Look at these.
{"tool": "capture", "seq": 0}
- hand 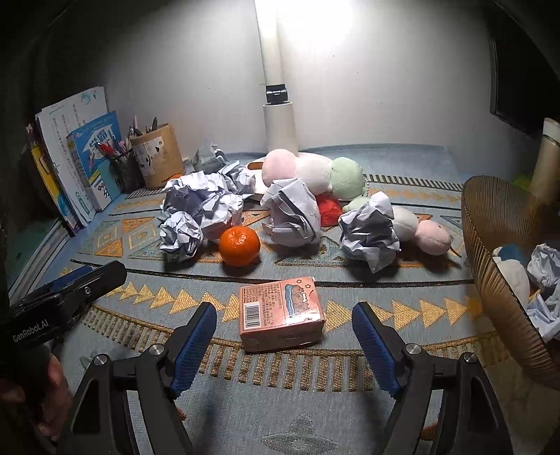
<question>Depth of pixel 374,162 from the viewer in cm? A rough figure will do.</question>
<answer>The distance between the lens and pixel 374,162 is 35 centimetres.</answer>
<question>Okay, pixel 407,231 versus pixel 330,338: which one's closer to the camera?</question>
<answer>In this photo, of pixel 407,231 and pixel 330,338, the one closer to the camera is pixel 330,338.</answer>
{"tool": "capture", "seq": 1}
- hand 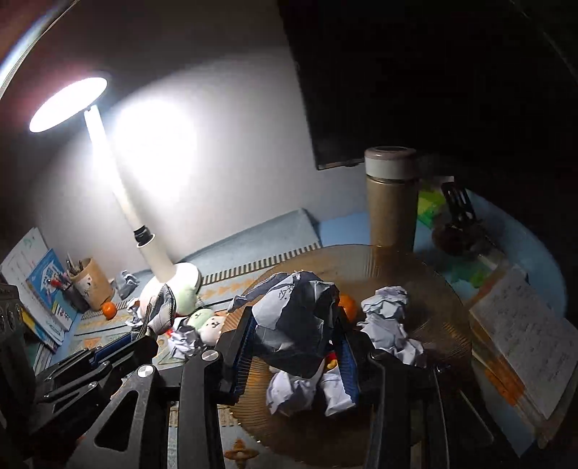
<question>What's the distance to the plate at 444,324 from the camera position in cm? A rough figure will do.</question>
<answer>The plate at 444,324 is at a depth of 19 centimetres.</answer>
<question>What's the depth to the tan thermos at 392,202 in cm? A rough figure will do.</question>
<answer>The distance between the lens and the tan thermos at 392,202 is 24 centimetres.</answer>
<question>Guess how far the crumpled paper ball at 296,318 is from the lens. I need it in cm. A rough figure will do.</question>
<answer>From the lens, the crumpled paper ball at 296,318 is about 10 centimetres away.</answer>
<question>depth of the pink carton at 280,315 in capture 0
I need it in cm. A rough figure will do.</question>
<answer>From where the picture was taken, the pink carton at 280,315 in capture 0 is about 14 centimetres away.</answer>
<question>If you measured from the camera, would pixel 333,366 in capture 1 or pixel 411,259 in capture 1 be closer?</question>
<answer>Comparing pixel 333,366 in capture 1 and pixel 411,259 in capture 1, the smaller distance from the camera belongs to pixel 333,366 in capture 1.</answer>
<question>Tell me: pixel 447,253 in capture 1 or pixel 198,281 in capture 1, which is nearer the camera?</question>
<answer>Checking pixel 447,253 in capture 1 against pixel 198,281 in capture 1, the one with less depth is pixel 447,253 in capture 1.</answer>
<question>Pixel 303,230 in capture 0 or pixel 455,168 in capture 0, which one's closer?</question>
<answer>Between pixel 455,168 in capture 0 and pixel 303,230 in capture 0, the one more in the foreground is pixel 303,230 in capture 0.</answer>
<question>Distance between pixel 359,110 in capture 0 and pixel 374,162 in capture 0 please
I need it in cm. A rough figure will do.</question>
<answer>A string stretched from pixel 359,110 in capture 0 to pixel 374,162 in capture 0 would measure 10 centimetres.</answer>
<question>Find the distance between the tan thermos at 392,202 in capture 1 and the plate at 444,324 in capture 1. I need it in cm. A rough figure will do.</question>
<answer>Between the tan thermos at 392,202 in capture 1 and the plate at 444,324 in capture 1, the distance is 16 centimetres.</answer>
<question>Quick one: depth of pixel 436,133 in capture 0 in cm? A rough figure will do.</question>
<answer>As far as I can tell, pixel 436,133 in capture 0 is 30 centimetres from the camera.</answer>
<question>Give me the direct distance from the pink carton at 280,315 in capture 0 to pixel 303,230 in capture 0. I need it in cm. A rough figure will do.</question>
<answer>Going straight from the pink carton at 280,315 in capture 0 to pixel 303,230 in capture 0 covers 8 centimetres.</answer>
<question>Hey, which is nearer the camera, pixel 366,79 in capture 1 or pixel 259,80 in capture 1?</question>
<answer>The nearer to the camera, of pixel 366,79 in capture 1 and pixel 259,80 in capture 1, is pixel 366,79 in capture 1.</answer>
